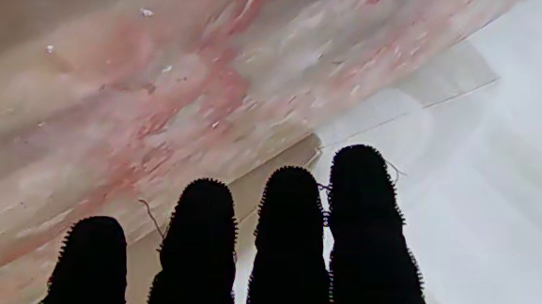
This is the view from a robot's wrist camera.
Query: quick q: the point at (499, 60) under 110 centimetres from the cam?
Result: yes
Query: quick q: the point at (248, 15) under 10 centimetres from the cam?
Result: no
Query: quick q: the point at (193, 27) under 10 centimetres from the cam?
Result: no
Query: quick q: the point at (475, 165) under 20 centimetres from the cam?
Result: no
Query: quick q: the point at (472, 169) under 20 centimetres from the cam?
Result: no
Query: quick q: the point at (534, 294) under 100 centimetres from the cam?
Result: yes
